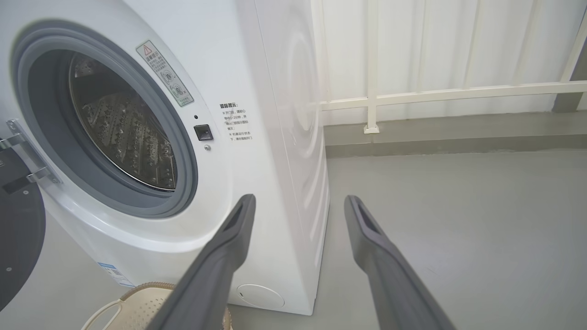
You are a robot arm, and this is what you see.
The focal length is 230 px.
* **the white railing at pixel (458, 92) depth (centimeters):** 99.7
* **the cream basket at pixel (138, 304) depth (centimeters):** 51.6
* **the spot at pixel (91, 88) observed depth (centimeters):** 48.0
